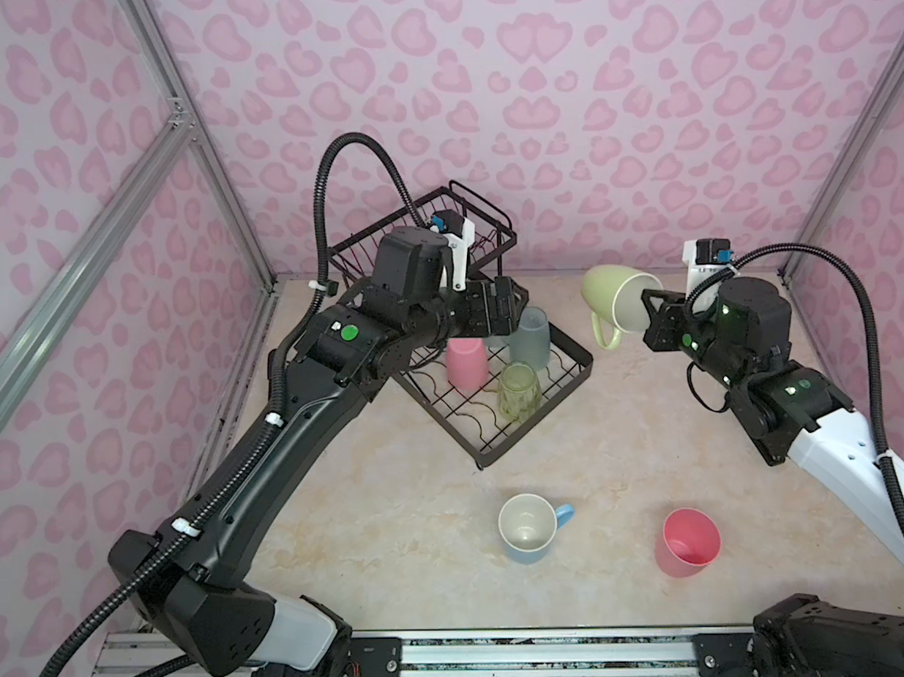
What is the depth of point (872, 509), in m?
0.471
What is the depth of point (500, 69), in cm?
92.6
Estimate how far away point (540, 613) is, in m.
0.797
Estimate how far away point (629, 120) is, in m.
0.992
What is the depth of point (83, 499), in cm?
74.7
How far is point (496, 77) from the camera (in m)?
0.935
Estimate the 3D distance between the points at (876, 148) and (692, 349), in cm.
66.4
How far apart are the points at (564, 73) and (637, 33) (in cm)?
12.9
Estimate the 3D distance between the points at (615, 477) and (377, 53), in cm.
81.1
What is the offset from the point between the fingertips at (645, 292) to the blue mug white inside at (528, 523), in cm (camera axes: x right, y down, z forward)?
-15.7, 35.9, 10.4
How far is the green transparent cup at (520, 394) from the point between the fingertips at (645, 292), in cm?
28.3
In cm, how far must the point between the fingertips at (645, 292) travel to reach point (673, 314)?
10.7
